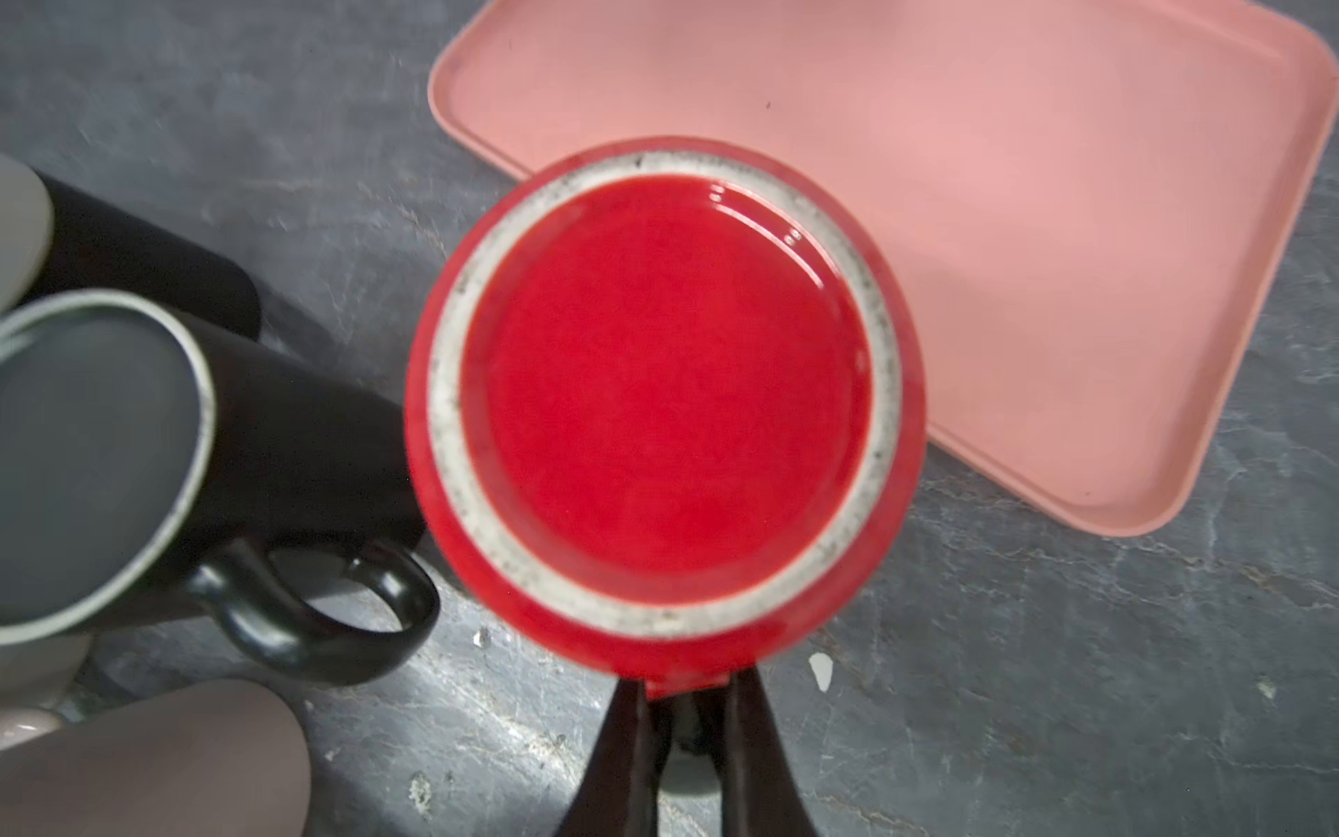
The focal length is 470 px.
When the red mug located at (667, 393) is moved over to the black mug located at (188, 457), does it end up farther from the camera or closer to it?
farther
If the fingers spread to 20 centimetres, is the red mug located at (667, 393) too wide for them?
no
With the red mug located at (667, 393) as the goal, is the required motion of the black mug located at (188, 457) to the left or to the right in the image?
right
